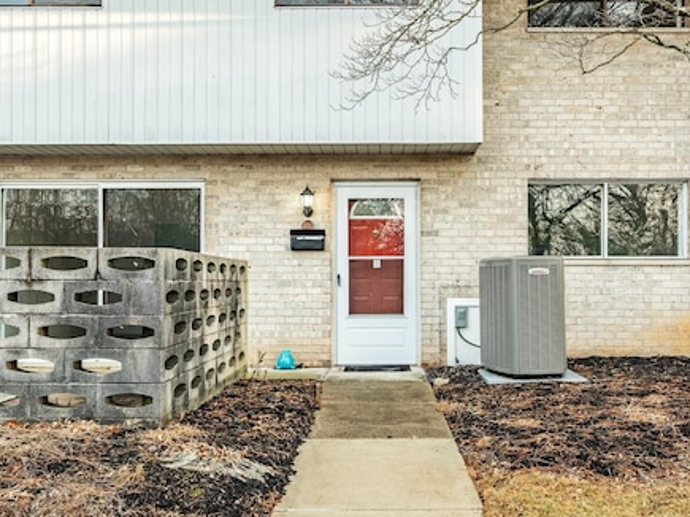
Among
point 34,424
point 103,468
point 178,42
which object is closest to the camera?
point 103,468

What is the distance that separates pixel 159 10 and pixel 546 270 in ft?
17.2

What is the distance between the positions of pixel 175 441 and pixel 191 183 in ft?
15.9

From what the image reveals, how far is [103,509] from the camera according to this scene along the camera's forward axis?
3.31 meters

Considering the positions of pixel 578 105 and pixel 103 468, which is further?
pixel 578 105

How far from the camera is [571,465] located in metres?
4.14

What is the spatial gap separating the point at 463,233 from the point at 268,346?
112 inches

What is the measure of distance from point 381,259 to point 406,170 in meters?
1.18

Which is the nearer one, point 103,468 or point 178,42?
point 103,468

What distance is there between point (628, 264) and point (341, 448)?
5.36m

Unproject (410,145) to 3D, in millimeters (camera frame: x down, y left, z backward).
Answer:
(-1323, -761, -7848)

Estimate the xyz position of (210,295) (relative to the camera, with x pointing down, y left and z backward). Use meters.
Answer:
(0.32, 1.16, -5.94)

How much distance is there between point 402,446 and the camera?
4.77m

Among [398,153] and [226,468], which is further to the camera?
[398,153]

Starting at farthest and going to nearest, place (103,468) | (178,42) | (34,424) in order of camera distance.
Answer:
(178,42), (34,424), (103,468)

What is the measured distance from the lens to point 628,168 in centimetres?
848

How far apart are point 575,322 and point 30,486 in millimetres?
6699

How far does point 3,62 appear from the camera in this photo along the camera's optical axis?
790 cm

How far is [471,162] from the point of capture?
8506mm

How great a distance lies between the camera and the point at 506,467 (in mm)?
4161

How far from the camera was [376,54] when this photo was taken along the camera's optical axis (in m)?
6.47

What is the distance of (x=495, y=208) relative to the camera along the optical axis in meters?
8.50

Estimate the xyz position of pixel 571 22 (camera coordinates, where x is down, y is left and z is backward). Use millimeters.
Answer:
(-3072, -2958, -8646)
